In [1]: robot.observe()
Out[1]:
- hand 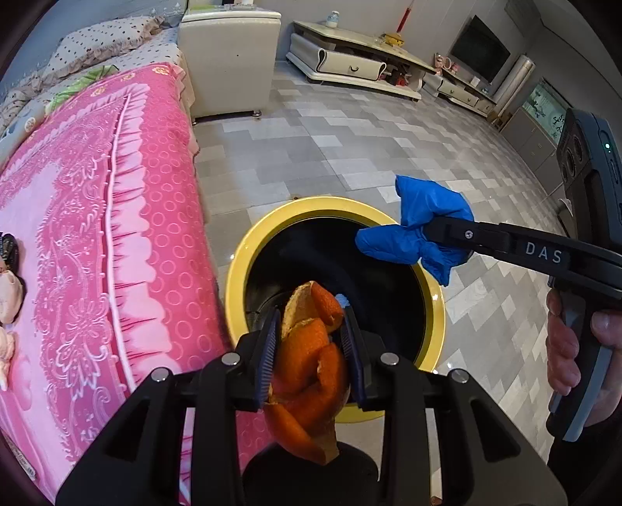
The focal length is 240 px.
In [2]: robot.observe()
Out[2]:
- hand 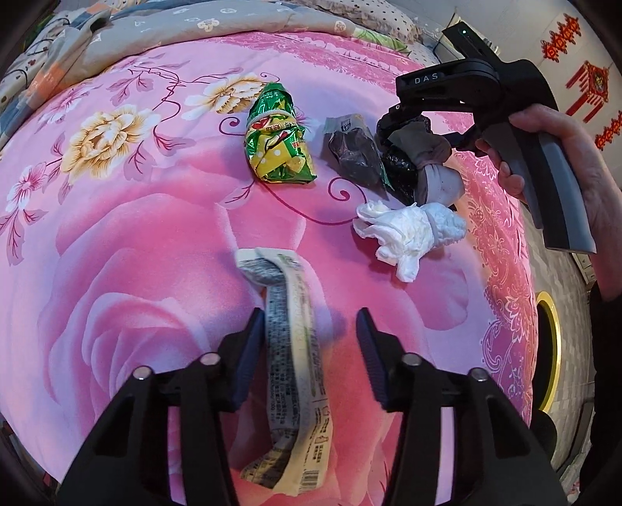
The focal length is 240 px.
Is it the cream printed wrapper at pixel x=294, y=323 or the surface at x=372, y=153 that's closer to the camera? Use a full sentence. Looking at the cream printed wrapper at pixel x=294, y=323 and the surface at x=372, y=153, the camera sits closer to the cream printed wrapper at pixel x=294, y=323.
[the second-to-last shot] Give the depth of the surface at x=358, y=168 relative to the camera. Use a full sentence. The picture puts the surface at x=358, y=168 at a depth of 110.1 cm.
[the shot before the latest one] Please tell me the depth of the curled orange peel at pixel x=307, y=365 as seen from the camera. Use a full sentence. Along the camera's viewing axis, the curled orange peel at pixel x=307, y=365 is 9.0 cm out.
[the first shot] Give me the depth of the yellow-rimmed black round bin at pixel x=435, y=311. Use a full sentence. The camera's distance to the yellow-rimmed black round bin at pixel x=435, y=311 comes out to 27.9 cm.
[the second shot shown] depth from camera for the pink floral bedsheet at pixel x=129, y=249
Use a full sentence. The picture puts the pink floral bedsheet at pixel x=129, y=249 at a depth of 11.4 cm.
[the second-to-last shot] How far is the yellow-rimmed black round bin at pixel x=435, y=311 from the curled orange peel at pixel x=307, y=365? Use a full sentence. distance from the yellow-rimmed black round bin at pixel x=435, y=311 to the curled orange peel at pixel x=307, y=365 is roughly 25.2 cm
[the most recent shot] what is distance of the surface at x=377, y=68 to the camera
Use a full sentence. Relative to the camera, the surface at x=377, y=68 sits at a depth of 36.4 cm.
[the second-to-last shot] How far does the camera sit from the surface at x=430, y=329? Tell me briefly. The scene depth at the surface at x=430, y=329 is 27.0 cm.
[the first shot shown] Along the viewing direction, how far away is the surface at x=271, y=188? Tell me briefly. The surface at x=271, y=188 sits 90.7 cm from the camera.
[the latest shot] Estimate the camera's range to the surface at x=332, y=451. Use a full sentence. The surface at x=332, y=451 appears at a camera distance of 9.4 cm.
